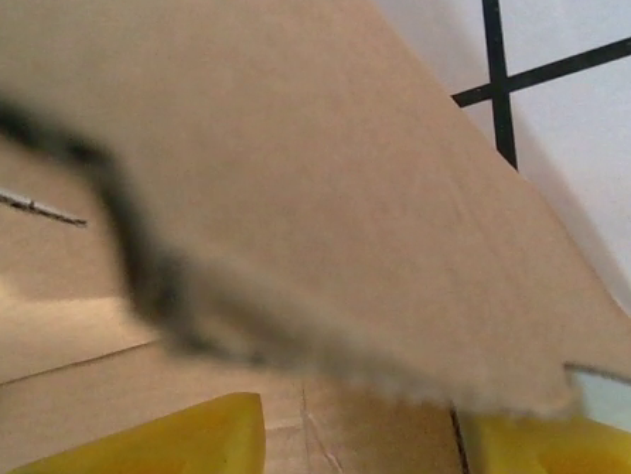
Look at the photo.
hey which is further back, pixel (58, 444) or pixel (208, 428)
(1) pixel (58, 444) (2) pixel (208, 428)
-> 1
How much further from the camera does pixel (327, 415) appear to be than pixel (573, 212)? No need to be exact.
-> 2 cm
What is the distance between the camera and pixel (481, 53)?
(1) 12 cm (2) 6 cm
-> 1
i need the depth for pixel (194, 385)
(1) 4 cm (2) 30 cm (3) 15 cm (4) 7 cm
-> 3
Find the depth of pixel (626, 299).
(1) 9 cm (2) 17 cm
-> 1
